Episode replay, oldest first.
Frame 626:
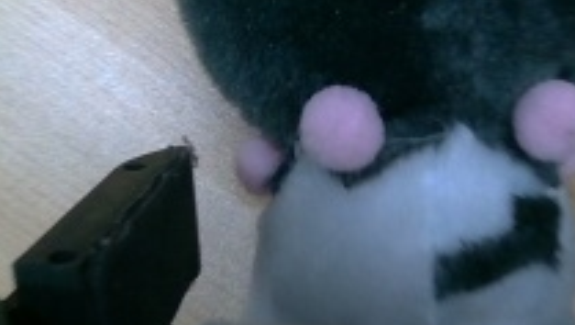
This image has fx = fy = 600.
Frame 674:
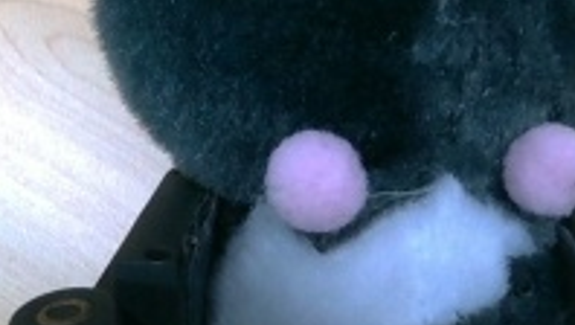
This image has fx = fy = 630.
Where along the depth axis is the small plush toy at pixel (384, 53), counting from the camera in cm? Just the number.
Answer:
5.9
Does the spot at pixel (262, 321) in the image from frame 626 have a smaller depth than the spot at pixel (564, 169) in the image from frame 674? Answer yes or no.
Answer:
no
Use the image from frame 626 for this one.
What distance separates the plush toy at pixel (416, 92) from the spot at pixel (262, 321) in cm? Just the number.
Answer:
3.9
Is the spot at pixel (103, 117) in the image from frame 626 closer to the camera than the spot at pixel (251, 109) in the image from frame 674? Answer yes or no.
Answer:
no
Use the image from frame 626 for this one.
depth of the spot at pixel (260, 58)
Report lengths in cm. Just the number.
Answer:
8.0
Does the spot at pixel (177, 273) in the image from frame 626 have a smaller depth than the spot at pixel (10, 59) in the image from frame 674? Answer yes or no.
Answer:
yes
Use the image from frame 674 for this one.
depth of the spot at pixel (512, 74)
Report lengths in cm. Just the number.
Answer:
6.1
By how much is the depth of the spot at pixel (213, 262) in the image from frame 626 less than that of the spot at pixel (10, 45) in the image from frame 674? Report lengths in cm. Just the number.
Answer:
8.0
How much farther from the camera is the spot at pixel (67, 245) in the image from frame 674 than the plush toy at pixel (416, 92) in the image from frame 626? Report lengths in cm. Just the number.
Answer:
14.1
